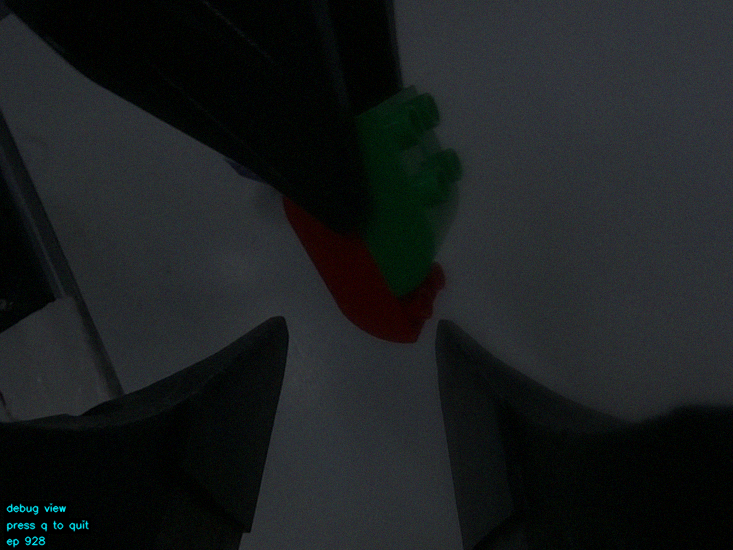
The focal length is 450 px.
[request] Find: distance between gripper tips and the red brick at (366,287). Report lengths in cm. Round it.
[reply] Around 3 cm to the red brick at (366,287).
